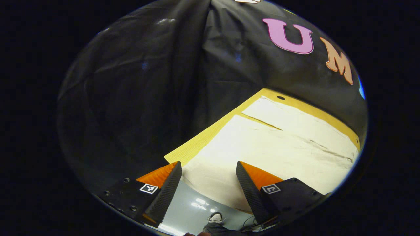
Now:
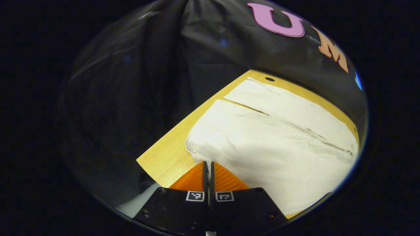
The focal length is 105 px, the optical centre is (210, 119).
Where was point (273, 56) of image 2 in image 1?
[286, 75]
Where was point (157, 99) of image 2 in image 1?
[174, 109]
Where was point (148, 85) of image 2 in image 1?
[168, 94]
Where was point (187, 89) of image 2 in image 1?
[204, 104]
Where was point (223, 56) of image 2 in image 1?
[240, 74]
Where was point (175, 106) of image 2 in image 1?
[190, 118]
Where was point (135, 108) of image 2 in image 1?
[152, 114]
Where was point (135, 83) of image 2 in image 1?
[157, 89]
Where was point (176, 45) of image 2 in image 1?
[197, 59]
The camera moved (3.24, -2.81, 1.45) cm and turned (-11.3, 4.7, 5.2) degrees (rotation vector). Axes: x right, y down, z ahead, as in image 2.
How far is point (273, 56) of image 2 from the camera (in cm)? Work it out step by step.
In image 1: (286, 75)
Lens distortion: too large to triangulate
Depth by eye ≈ 39.8 cm
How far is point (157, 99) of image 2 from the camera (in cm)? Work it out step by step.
In image 1: (174, 109)
Lens distortion: too large to triangulate
Depth by eye ≈ 47.6 cm
